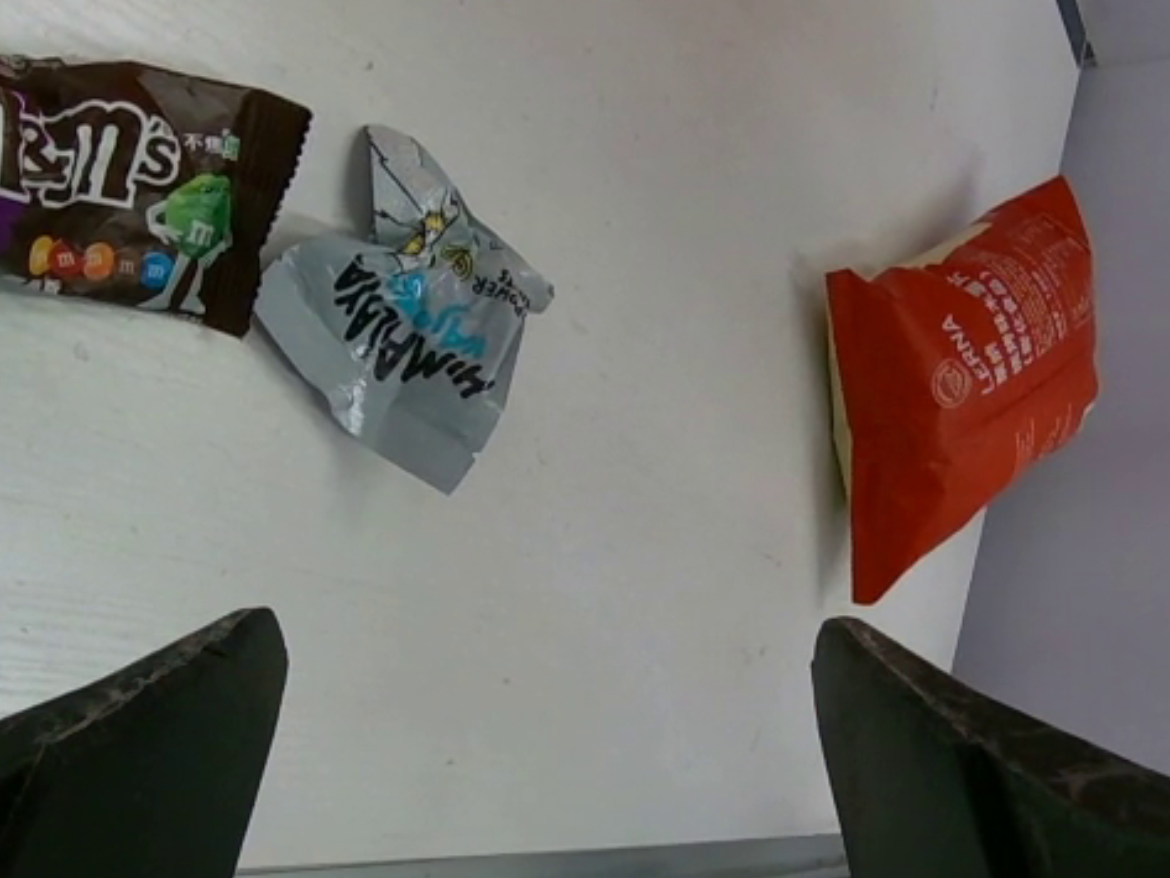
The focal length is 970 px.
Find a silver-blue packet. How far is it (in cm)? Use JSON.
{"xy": [401, 320], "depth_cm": 29.1}
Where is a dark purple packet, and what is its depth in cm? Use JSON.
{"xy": [127, 184], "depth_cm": 22.2}
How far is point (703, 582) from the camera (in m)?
0.48
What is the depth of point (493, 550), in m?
0.36
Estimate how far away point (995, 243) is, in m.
0.57
